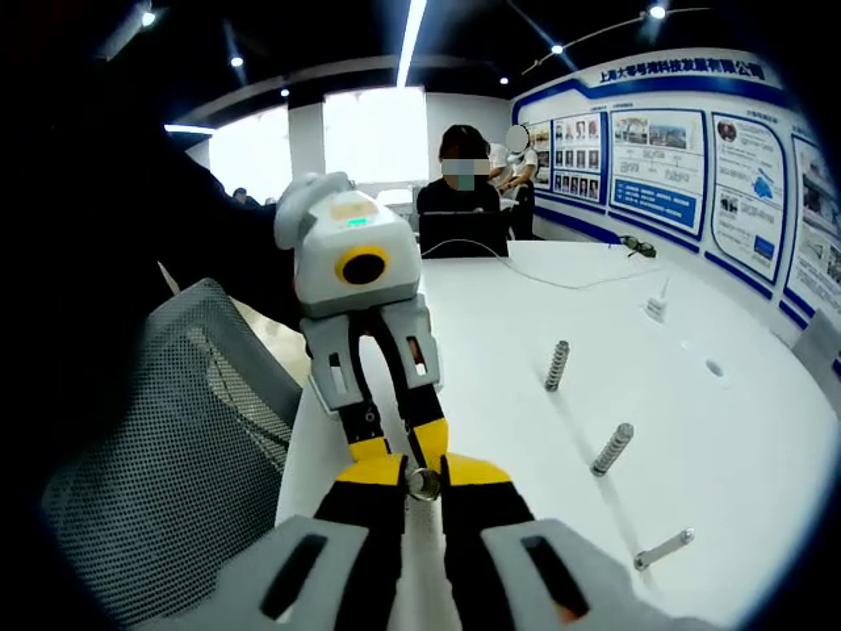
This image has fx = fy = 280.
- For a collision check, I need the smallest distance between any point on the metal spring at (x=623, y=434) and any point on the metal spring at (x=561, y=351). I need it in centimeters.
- 10.0 centimeters
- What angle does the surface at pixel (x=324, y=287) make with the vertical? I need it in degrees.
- 27 degrees
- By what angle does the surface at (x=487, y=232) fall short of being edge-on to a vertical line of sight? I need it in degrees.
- 9 degrees
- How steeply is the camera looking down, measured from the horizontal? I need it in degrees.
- 29 degrees
